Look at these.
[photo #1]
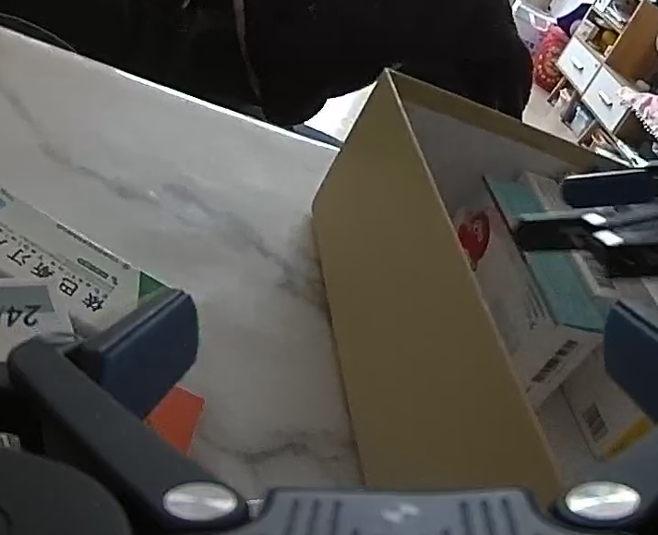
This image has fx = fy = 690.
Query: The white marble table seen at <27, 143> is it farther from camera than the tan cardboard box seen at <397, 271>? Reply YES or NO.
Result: YES
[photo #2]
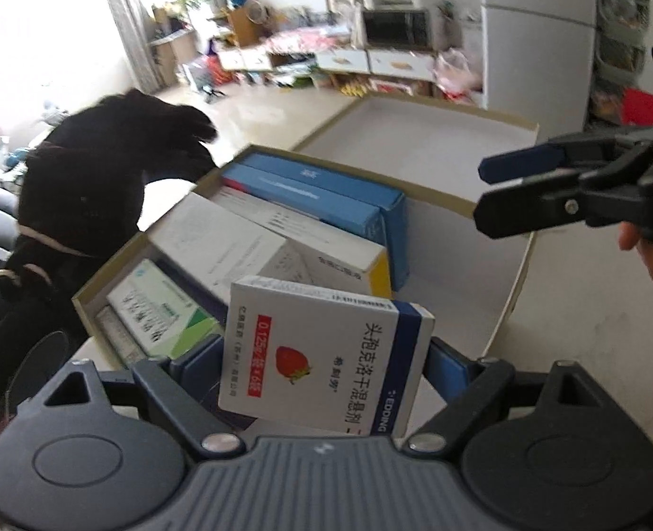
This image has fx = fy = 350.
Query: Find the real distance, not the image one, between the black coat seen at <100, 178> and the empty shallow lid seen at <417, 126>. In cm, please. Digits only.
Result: 73.0
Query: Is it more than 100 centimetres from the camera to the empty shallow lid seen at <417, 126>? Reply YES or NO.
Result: NO
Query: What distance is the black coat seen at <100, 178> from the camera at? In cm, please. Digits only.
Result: 71.8
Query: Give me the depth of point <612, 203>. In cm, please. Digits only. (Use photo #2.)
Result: 8.5
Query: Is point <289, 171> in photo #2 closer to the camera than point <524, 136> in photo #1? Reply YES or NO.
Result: YES
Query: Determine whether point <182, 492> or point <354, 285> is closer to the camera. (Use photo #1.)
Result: point <182, 492>
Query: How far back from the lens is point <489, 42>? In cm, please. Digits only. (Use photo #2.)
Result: 123.1
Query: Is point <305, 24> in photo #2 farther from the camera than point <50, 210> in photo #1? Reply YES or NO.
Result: YES
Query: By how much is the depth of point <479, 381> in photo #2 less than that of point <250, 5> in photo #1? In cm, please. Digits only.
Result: 84.4
